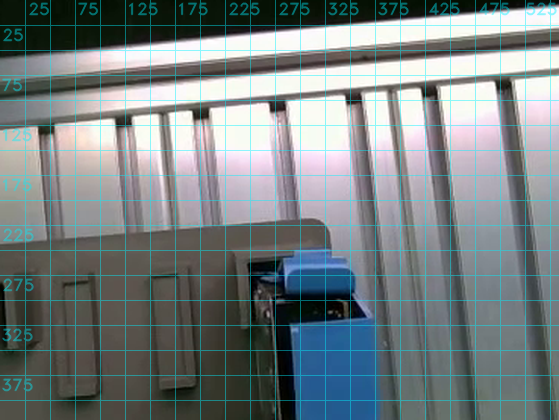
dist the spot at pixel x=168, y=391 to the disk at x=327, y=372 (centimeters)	16.5
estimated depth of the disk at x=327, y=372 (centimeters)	14.4
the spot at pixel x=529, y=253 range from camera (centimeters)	31.2
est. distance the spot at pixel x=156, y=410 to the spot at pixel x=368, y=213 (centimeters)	14.4
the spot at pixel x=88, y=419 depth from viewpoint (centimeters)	28.4
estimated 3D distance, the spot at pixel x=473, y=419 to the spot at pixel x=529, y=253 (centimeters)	8.9
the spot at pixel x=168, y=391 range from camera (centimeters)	28.7
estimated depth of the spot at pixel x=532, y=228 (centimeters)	31.2
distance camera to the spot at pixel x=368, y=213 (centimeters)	31.1
